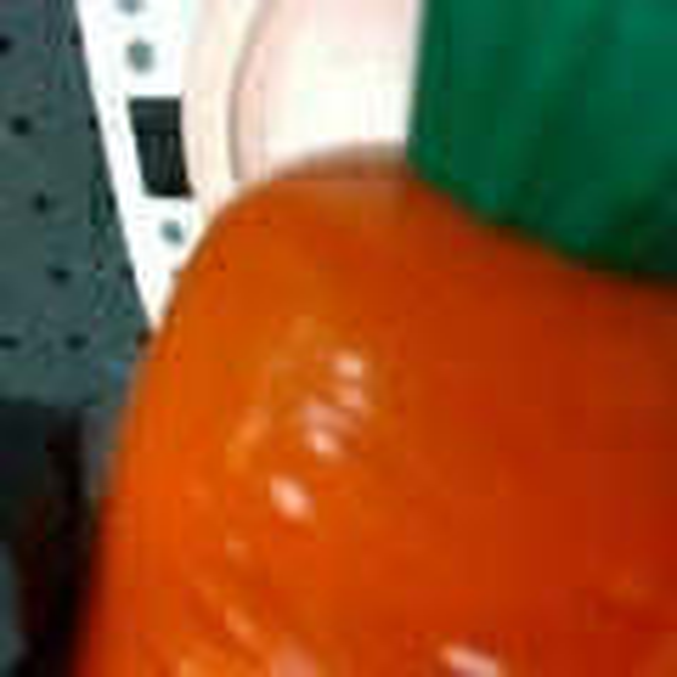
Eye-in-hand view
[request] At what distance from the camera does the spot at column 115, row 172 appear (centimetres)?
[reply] 24.8 centimetres
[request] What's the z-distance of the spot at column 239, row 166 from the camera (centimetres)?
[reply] 21.7 centimetres
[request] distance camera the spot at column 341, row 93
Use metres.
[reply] 0.210 metres
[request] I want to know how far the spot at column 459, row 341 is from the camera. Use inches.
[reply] 1.8 inches
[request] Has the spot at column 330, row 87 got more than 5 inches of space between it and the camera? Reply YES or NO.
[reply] YES
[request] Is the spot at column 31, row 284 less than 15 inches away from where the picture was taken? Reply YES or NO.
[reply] YES
